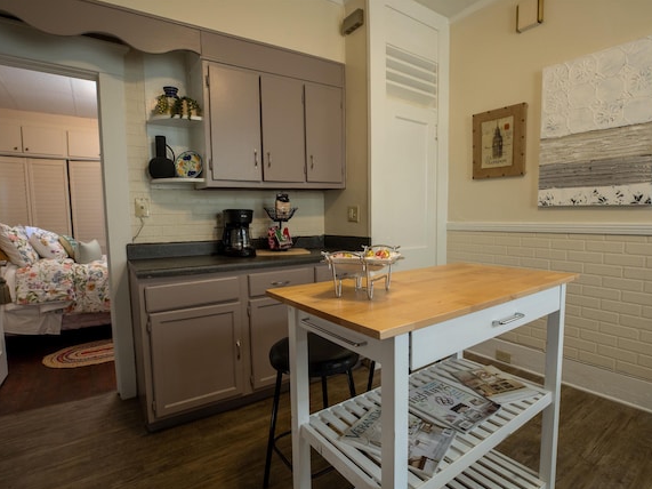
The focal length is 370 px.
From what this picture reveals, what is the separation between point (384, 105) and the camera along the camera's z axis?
2.67 metres

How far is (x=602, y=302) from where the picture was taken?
2.27 m

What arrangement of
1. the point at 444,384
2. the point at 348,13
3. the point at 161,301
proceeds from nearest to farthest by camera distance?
the point at 444,384, the point at 161,301, the point at 348,13

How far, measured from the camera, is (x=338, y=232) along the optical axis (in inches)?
117

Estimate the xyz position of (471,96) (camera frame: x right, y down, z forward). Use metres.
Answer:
(1.18, -1.20, 2.93)

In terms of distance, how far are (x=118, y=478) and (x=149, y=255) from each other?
125 centimetres

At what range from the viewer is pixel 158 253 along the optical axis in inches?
96.5

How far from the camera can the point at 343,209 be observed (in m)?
2.91

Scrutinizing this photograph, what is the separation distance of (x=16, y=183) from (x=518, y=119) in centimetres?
607

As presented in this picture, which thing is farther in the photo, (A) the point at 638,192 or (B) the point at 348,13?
(B) the point at 348,13

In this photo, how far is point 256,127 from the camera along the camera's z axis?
8.06 ft

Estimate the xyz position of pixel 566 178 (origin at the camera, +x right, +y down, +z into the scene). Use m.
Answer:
(1.58, -0.43, 2.35)

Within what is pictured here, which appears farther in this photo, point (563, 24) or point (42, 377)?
point (42, 377)

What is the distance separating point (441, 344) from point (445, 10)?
296cm

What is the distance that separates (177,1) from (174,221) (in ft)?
4.36

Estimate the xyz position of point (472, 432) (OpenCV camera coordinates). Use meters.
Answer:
(0.48, 0.62, 1.20)

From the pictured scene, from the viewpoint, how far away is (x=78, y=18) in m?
1.90

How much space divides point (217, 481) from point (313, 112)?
230 cm

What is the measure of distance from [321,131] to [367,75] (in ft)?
1.66

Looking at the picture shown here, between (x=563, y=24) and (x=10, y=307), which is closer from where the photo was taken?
(x=563, y=24)

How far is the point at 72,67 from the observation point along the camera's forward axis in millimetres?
2151

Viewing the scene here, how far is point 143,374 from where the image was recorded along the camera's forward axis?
208cm

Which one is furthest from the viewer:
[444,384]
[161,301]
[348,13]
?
[348,13]
